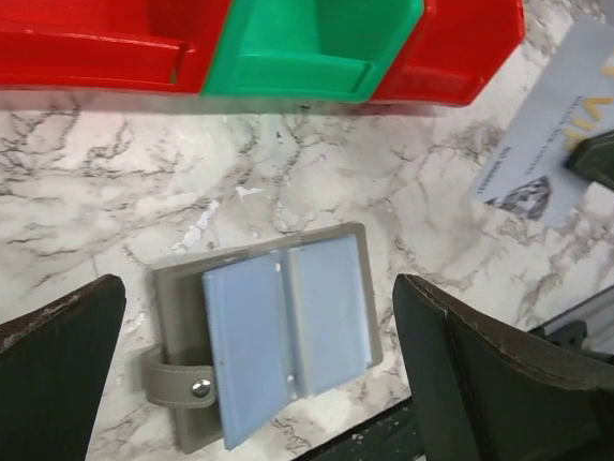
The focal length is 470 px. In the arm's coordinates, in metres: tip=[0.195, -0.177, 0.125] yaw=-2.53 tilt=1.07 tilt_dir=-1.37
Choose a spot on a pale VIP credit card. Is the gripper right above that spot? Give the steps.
Pale VIP credit card: at (608, 73)
Spot straight below the gripper: (136, 275)
Gap right in the picture ≈ 0.136 m
Gap up in the picture ≈ 0.084 m
Picture right, in the arm's axes = (cos(yaw), sin(yaw)) = (cos(-2.53), sin(-2.53)) = (-0.819, -0.574)
Picture up, in the arm's axes = (-sin(yaw), cos(yaw)) = (0.574, -0.819)
Move = gap right * picture right + gap up * picture up = 0.136 * (-0.819, -0.574) + 0.084 * (0.574, -0.819) = (-0.063, -0.147) m
Goal = tip + move = (0.195, -0.177) + (-0.063, -0.147) = (0.132, -0.324) m
Length of the move = sqrt((-0.063)^2 + (-0.147)^2) = 0.160 m
Lined up (within 0.02 m)? 0.160 >= 0.02, so no
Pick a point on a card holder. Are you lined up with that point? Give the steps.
Card holder: at (267, 311)
Spot straight below the gripper: (136, 275)
Gap right in the picture ≈ 0.070 m
Gap up in the picture ≈ -0.022 m
Picture right, in the arm's axes = (cos(yaw), sin(yaw)) = (cos(-2.53), sin(-2.53)) = (-0.819, -0.574)
Picture up, in the arm's axes = (-sin(yaw), cos(yaw)) = (0.574, -0.819)
Move = gap right * picture right + gap up * picture up = 0.070 * (-0.819, -0.574) + (-0.022) * (0.574, -0.819) = (-0.070, -0.022) m
Goal = tip + move = (0.195, -0.177) + (-0.070, -0.022) = (0.125, -0.199) m
Length of the move = sqrt((-0.070)^2 + (-0.022)^2) = 0.073 m
Lined up (within 0.02 m)? 0.073 >= 0.02, so no
